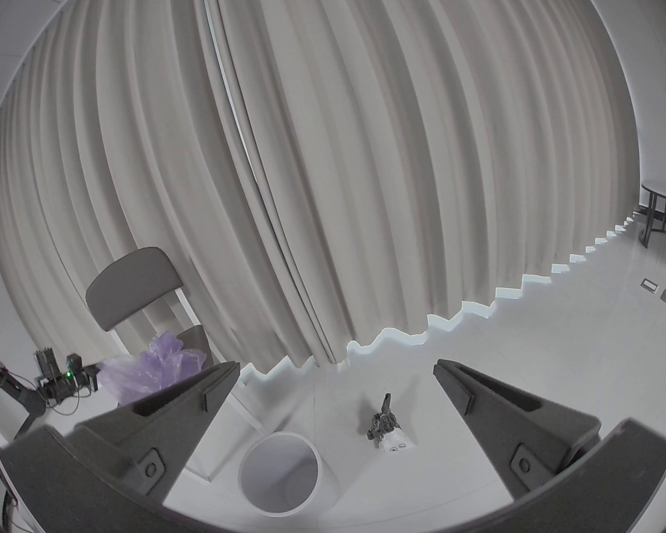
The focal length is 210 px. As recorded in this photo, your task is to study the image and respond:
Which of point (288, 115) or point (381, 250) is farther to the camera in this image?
point (381, 250)

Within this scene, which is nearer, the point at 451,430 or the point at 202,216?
the point at 451,430

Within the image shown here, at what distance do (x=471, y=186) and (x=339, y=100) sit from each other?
1.979 ft

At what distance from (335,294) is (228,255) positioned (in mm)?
464

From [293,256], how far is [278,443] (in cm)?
59.5

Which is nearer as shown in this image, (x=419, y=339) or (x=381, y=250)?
(x=381, y=250)

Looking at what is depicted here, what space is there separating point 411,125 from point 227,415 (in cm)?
143.8

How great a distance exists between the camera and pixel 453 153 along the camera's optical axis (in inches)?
27.11

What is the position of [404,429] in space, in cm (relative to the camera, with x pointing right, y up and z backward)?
(24.1, -55.3, -59.0)

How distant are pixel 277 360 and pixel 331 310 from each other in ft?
1.49

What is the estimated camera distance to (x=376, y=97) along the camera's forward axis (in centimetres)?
55.5

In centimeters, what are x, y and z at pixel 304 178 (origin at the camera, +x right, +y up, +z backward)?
(-10.4, 31.5, -72.3)

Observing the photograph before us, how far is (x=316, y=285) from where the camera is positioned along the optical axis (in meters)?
0.80

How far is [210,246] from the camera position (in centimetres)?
76.0

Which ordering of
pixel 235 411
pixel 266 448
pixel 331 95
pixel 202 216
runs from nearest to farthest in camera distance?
pixel 266 448 → pixel 331 95 → pixel 202 216 → pixel 235 411

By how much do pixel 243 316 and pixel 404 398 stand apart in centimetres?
75.2

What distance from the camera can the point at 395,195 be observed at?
2.263 feet

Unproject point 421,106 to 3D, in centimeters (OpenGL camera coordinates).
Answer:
(30.6, 54.8, -58.1)

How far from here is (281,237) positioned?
71.8 centimetres

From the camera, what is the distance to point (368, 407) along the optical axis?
718 millimetres

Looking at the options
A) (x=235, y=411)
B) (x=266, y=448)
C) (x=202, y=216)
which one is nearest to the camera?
(x=266, y=448)

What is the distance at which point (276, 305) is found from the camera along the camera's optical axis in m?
0.87

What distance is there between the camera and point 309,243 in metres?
0.77
